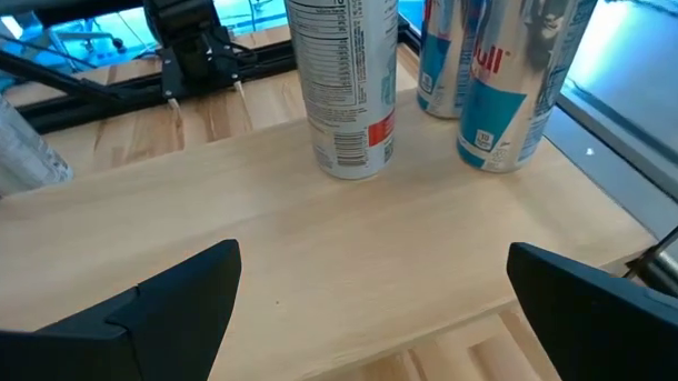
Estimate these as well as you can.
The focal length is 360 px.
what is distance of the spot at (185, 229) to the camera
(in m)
Around 0.240 m
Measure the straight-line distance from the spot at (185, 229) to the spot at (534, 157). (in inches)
Around 9.6 in
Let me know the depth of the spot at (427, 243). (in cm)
Around 21.2 cm
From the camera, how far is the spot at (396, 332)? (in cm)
Around 18.1 cm
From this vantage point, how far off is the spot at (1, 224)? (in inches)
Around 10.0 in
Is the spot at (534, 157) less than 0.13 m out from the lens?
No
